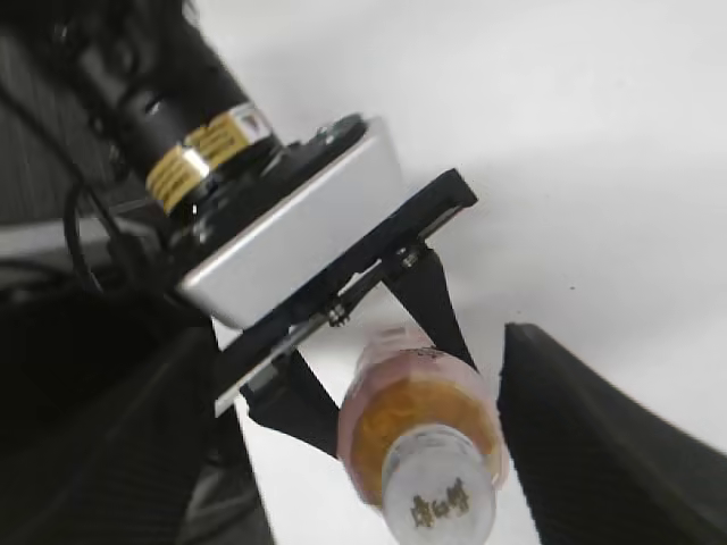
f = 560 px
### What is the current distance between the fingertips and the cap at (x=441, y=496)?
Roughly 4.8 cm.

